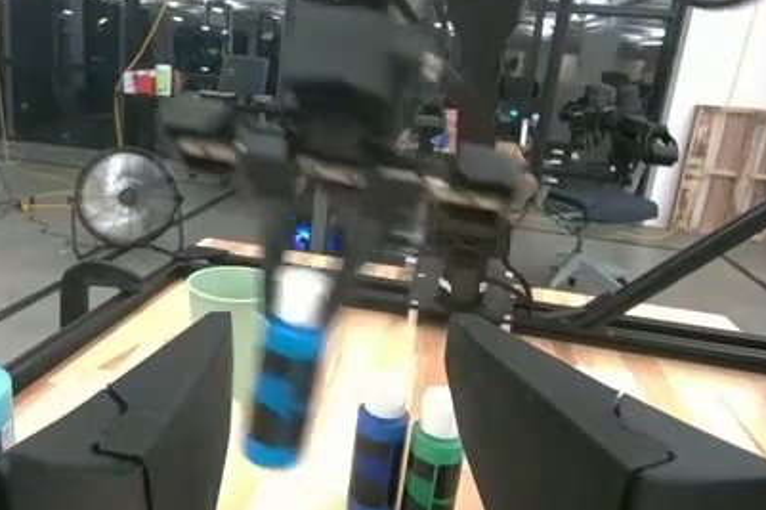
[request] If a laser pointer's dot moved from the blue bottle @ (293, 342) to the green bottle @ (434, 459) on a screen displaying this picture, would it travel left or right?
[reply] right
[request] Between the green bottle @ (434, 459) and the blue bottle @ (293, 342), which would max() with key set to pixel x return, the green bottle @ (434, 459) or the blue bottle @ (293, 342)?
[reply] the green bottle
